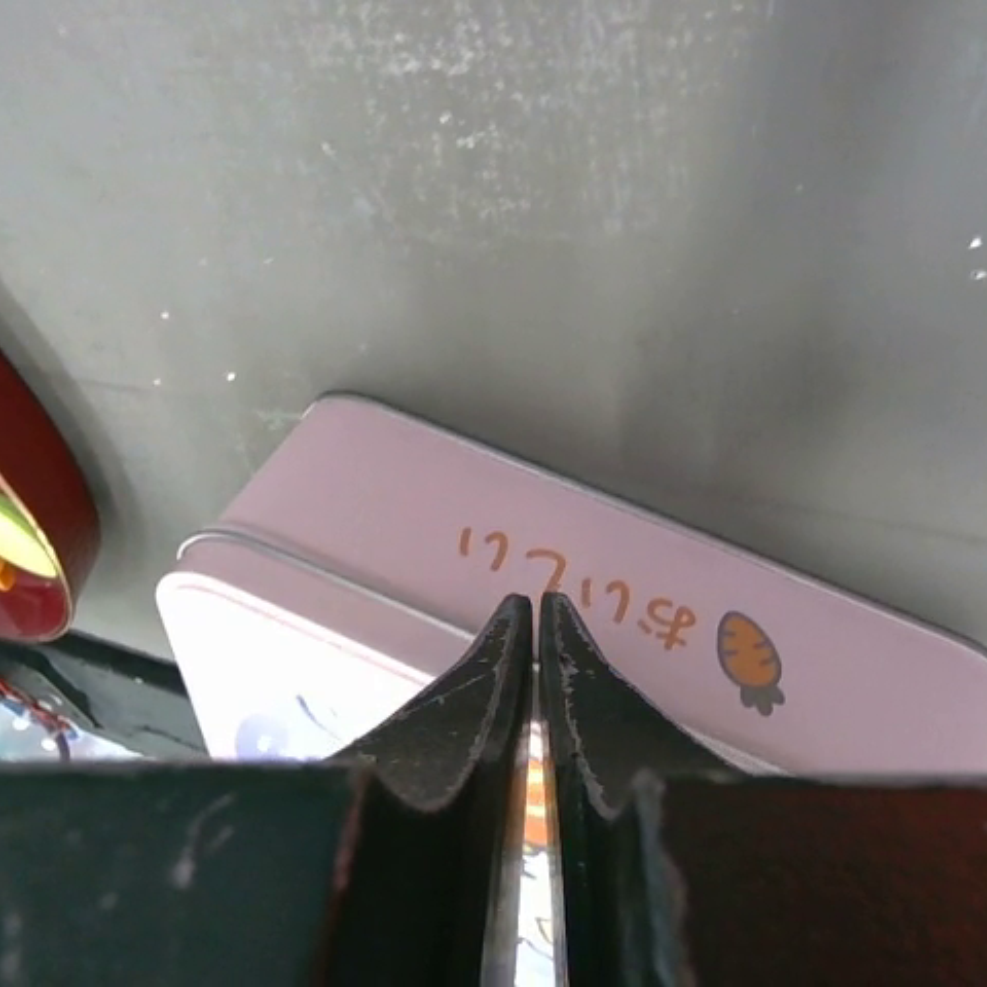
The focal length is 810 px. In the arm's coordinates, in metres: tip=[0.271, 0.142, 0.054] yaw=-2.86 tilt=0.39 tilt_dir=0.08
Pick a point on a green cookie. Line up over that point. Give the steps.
Green cookie: at (7, 531)
Going straight down, the gripper lands at: (607, 467)
Offset right in the picture ≈ -0.235 m
Offset up in the picture ≈ -0.110 m
Picture right, in the arm's axes = (cos(yaw), sin(yaw)) = (cos(-2.86), sin(-2.86)) = (-0.961, -0.278)
Picture up, in the arm's axes = (-sin(yaw), cos(yaw)) = (0.278, -0.961)
Move = offset right · picture right + offset up · picture up = -0.235 · (-0.961, -0.278) + (-0.110) · (0.278, -0.961) = (0.195, 0.171) m
New position = tip + move = (0.271, 0.142) + (0.195, 0.171) = (0.466, 0.313) m
Length of the move = √(0.195² + 0.171²) = 0.259 m
Lined up before moving (within 0.02 m)? 0.259 ≥ 0.02, so no
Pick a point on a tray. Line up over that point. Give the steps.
Tray: at (19, 443)
Going straight down, the gripper lands at: (607, 467)
Offset right in the picture ≈ -0.179 m
Offset up in the picture ≈ -0.041 m (measured parallel to the ground, though from here the point appears above the landing spot)
Picture right, in the arm's axes = (cos(yaw), sin(yaw)) = (cos(-2.86), sin(-2.86)) = (-0.961, -0.278)
Picture up, in the arm's axes = (-sin(yaw), cos(yaw)) = (0.278, -0.961)
Move = offset right · picture right + offset up · picture up = -0.179 · (-0.961, -0.278) + (-0.041) · (0.278, -0.961) = (0.161, 0.089) m
New position = tip + move = (0.271, 0.142) + (0.161, 0.089) = (0.432, 0.231) m
Length of the move = √(0.161² + 0.089²) = 0.184 m
Lined up before moving (within 0.02 m)? 0.184 ≥ 0.02, so no
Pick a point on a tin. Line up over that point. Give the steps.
Tin: at (759, 617)
Going straight down, the gripper lands at: (607, 467)
Offset right in the picture ≈ 0.040 m
Offset up in the picture ≈ -0.015 m
Picture right, in the arm's axes = (cos(yaw), sin(yaw)) = (cos(-2.86), sin(-2.86)) = (-0.961, -0.278)
Picture up, in the arm's axes = (-sin(yaw), cos(yaw)) = (0.278, -0.961)
Move = offset right · picture right + offset up · picture up = 0.040 · (-0.961, -0.278) + (-0.015) · (0.278, -0.961) = (-0.043, 0.003) m
New position = tip + move = (0.271, 0.142) + (-0.043, 0.003) = (0.228, 0.145) m
Length of the move = √((-0.043)² + 0.003²) = 0.043 m
Lined up before moving (within 0.02 m)? 0.043 ≥ 0.02, so no
